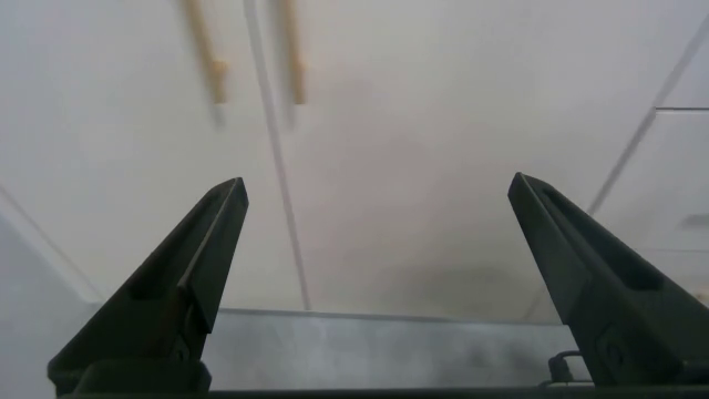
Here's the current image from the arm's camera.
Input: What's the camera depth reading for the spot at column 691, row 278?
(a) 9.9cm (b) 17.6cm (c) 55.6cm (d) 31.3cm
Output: (c)
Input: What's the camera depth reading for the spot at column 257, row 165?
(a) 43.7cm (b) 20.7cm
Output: (a)
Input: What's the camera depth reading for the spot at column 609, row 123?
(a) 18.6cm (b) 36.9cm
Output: (b)
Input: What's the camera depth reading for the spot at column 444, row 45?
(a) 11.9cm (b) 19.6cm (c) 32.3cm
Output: (c)
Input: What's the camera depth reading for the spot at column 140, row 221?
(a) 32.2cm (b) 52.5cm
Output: (b)
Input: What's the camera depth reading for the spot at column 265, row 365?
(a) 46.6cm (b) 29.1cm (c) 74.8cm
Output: (c)
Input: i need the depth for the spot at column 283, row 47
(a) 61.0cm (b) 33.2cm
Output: (b)
